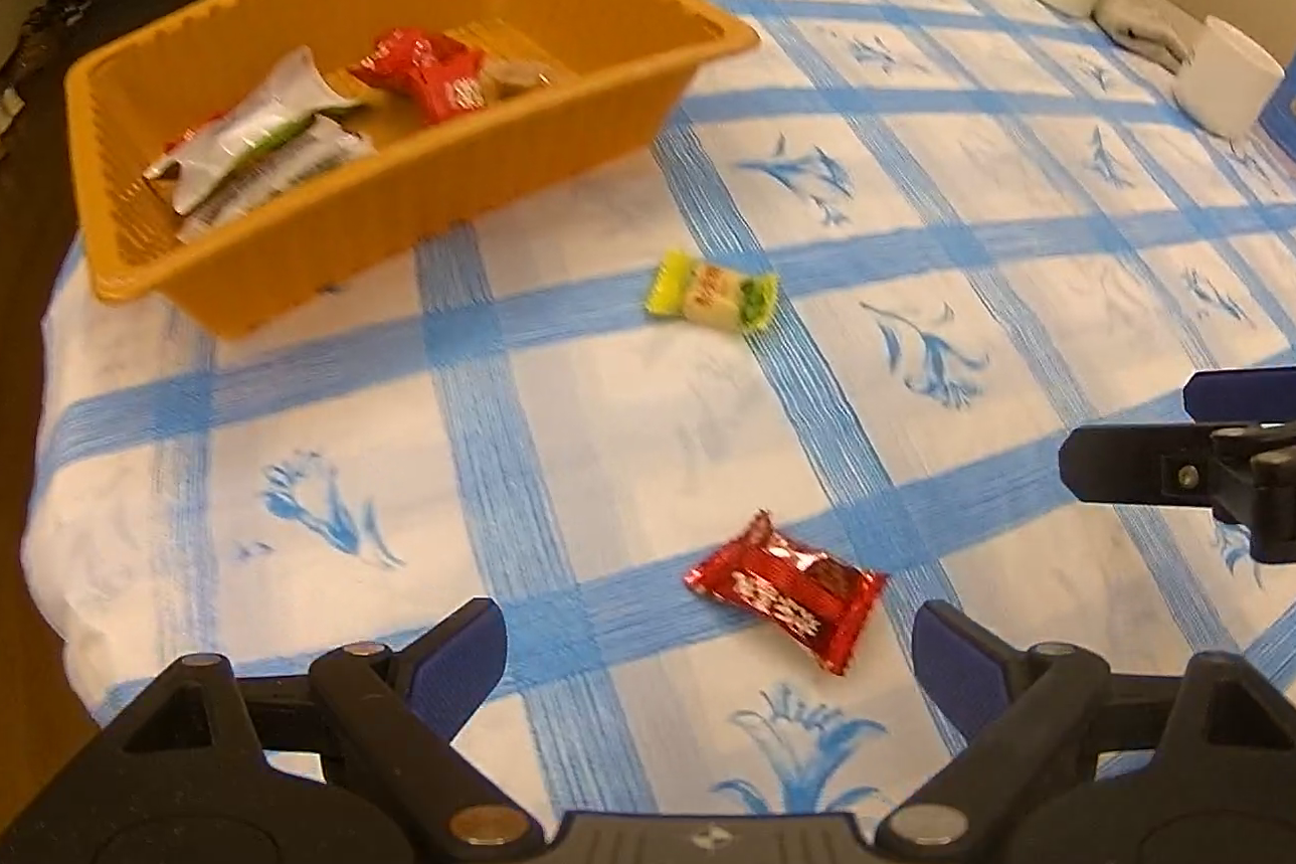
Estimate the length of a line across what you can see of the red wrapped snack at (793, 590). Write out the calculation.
Real span ≈ 5.0 cm
Edges: (716, 550), (864, 627)
Apparent span = √((864 − 716)² + (627 − 550)²) = 167 px
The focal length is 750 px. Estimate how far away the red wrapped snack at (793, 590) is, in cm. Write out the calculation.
Distance = focal length × real span / apparent span = 750 × 5.0 / 167 = 22.5 cm
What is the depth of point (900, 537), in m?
0.242
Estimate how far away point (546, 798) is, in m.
0.181
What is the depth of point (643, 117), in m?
0.305
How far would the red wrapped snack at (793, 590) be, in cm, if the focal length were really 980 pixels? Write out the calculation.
Distance = focal length × real span / apparent span = 980 × 5.0 / 167 = 29.3 cm
